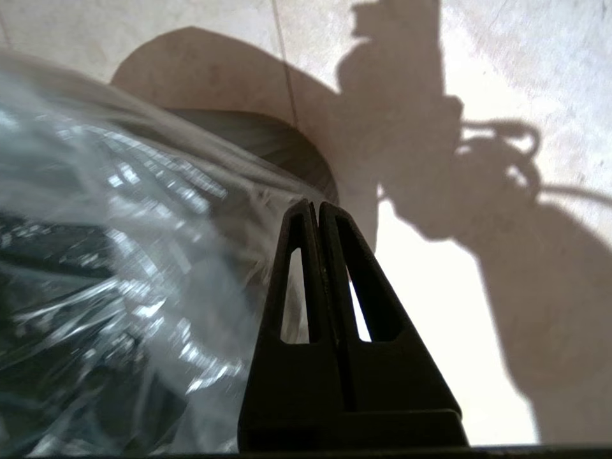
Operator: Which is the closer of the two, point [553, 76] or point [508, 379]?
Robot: Point [553, 76]
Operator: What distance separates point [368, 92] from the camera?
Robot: About 0.366 m
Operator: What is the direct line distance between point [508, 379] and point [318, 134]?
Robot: About 0.307 m
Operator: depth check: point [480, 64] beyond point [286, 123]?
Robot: No
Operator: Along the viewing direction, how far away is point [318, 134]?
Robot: About 0.388 m
